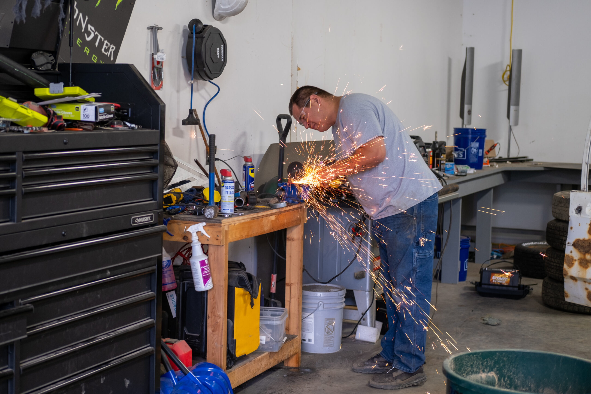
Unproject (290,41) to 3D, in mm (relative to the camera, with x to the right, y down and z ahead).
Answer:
(-29, -989, 3611)

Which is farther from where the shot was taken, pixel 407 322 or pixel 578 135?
pixel 578 135

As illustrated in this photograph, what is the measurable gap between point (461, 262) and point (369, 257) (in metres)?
1.74

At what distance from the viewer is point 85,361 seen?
5.45 ft

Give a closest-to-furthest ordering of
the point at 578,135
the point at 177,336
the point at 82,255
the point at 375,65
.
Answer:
the point at 82,255 < the point at 177,336 < the point at 375,65 < the point at 578,135

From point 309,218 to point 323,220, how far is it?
0.08 meters

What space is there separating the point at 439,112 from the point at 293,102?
365 centimetres

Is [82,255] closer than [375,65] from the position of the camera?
Yes

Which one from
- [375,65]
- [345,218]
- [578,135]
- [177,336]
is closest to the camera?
[177,336]

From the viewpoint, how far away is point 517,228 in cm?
624

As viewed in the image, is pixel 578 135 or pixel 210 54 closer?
pixel 210 54

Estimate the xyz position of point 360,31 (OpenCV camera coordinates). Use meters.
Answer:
(0.51, -1.30, 4.46)

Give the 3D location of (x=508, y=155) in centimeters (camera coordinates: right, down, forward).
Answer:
(240, -47, 640)

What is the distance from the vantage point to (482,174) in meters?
4.88

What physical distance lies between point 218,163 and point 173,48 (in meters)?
0.69

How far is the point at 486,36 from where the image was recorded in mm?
6422

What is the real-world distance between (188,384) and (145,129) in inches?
35.7

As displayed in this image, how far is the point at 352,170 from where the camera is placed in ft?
8.52

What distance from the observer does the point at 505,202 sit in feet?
20.7

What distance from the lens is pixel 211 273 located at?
2.25 m

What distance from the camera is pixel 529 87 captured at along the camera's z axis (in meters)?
6.21

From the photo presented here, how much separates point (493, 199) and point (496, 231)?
0.37m

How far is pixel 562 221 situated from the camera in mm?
4012
